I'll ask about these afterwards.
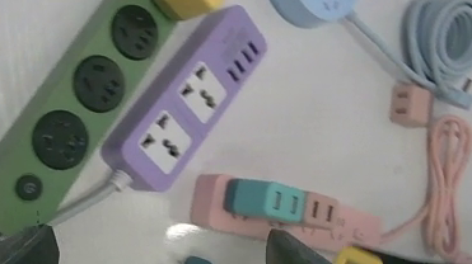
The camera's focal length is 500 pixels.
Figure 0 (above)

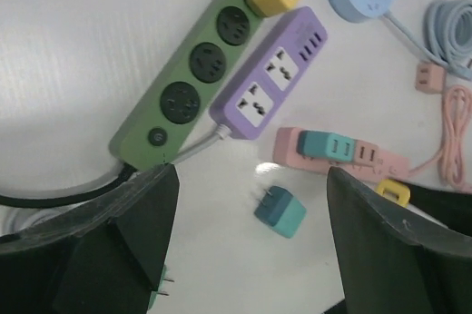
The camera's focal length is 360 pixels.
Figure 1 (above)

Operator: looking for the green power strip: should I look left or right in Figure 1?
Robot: left
